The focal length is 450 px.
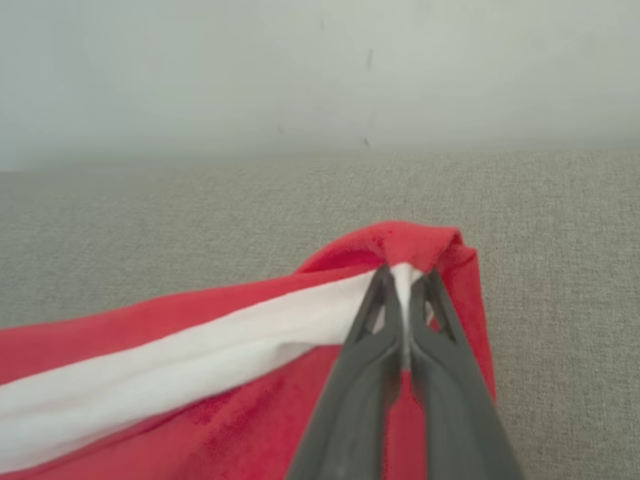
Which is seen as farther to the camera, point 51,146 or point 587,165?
point 51,146

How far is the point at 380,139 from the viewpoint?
44.5 cm

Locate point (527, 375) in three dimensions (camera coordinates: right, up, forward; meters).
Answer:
(0.088, -0.059, 0.179)

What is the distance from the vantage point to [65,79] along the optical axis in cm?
50.5

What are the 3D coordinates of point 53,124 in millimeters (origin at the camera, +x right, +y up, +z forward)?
(-294, 131, 566)

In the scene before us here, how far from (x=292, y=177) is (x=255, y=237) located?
5.7 cm

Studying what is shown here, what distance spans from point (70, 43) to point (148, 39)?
0.085m

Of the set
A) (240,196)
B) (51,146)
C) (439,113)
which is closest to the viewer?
(240,196)

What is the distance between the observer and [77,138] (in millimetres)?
574

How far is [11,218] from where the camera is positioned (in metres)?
0.373

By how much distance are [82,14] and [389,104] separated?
28.2 centimetres

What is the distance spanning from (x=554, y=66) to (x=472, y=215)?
184mm

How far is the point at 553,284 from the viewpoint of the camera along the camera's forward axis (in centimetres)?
20.3

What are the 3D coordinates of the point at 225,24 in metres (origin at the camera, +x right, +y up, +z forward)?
(-0.079, 0.185, 0.399)

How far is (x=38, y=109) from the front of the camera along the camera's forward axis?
55.4 centimetres

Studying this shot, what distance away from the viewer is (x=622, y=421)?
0.156m

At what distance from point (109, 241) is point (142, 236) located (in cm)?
2.3

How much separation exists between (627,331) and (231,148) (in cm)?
43.4

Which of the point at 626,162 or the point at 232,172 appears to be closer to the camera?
the point at 626,162

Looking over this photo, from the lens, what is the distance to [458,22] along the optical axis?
33.1 centimetres

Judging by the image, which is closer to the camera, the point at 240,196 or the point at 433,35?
the point at 240,196

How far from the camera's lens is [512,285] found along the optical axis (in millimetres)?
209

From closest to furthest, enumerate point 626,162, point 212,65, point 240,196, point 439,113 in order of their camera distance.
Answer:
point 626,162 → point 240,196 → point 439,113 → point 212,65
